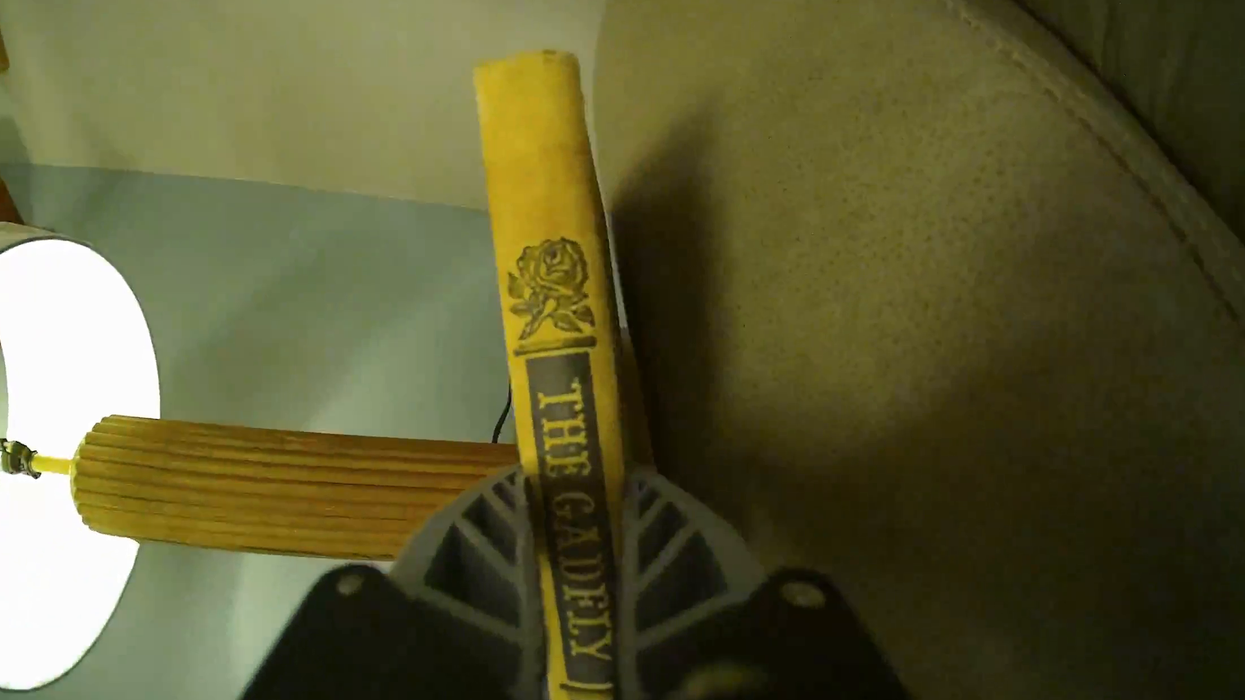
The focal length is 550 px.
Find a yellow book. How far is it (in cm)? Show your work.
Pixel: (546, 212)
Opposite edges: (515, 418), (619, 405)
Size in the image = sqrt((619 - 515)^2 + (418 - 405)^2) = 105 px
True size: about 2.4 cm
Distance = focal length * true size / size in the image = 550 * 2.4 / 105 = 12.6 cm
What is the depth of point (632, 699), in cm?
6.0
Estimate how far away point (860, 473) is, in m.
0.102
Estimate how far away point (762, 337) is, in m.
0.134
